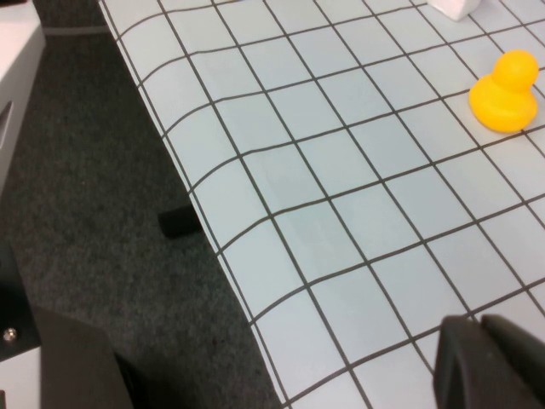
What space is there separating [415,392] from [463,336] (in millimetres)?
182

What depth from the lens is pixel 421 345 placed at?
278 millimetres

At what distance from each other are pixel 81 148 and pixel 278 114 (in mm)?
878

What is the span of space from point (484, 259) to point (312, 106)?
150 millimetres

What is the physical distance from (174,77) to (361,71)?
13.6 centimetres

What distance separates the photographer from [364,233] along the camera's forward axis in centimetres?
31.0

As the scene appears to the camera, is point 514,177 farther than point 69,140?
No

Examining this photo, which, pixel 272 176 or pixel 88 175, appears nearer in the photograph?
pixel 272 176

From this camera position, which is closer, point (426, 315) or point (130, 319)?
point (426, 315)

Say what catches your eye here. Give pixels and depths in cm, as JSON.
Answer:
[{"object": "yellow duck", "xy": [507, 93], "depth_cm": 34.4}]

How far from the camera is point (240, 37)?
0.386 m

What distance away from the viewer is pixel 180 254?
1.018 m

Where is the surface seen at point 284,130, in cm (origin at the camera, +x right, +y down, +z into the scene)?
(1.3, -5.3, 34.4)

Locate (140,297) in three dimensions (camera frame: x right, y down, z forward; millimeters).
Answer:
(-235, 164, 964)

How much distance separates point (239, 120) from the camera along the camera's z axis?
34.4 cm

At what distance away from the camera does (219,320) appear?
3.141 ft

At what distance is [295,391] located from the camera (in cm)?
25.8

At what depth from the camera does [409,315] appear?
28.6 centimetres
